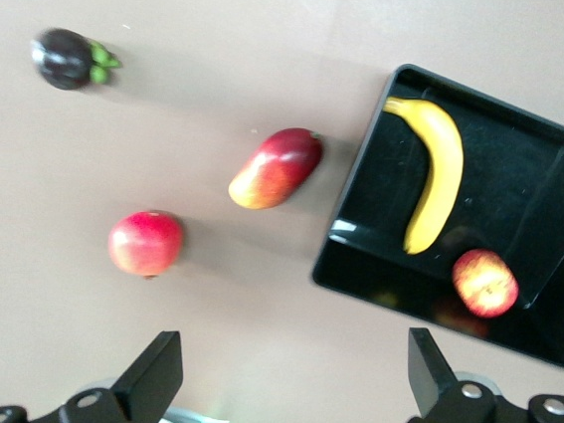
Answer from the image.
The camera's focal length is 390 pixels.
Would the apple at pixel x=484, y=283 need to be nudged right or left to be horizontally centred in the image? Left.
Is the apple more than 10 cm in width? No.
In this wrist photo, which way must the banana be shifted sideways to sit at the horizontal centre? Left.
